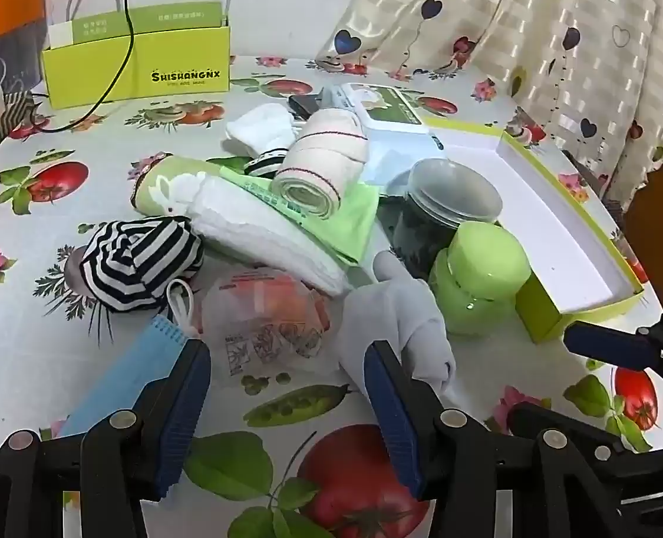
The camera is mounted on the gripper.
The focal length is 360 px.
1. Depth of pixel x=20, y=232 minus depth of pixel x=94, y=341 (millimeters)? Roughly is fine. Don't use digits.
Thirty-nine millimetres.
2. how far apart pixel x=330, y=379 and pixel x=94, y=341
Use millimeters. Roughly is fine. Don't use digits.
One hundred thirty-eight millimetres.
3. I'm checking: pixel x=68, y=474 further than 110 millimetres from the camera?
No.
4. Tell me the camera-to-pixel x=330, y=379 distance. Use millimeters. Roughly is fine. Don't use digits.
One hundred ninety millimetres.
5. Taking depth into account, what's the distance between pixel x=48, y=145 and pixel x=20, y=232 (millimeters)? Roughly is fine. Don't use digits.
One hundred sixty millimetres.
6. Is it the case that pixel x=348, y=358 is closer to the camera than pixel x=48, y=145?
Yes.
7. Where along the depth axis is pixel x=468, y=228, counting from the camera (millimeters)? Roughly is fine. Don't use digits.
Two hundred three millimetres.
